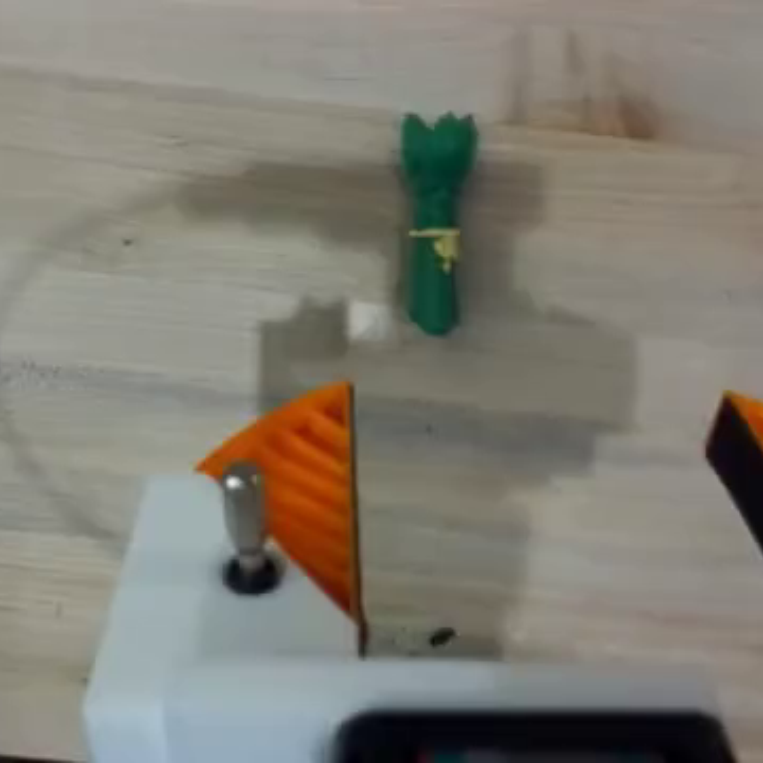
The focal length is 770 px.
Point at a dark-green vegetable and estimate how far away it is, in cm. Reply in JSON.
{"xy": [433, 221], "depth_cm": 35.8}
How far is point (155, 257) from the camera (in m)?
0.378
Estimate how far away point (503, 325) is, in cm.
38.5
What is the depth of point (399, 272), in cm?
38.0
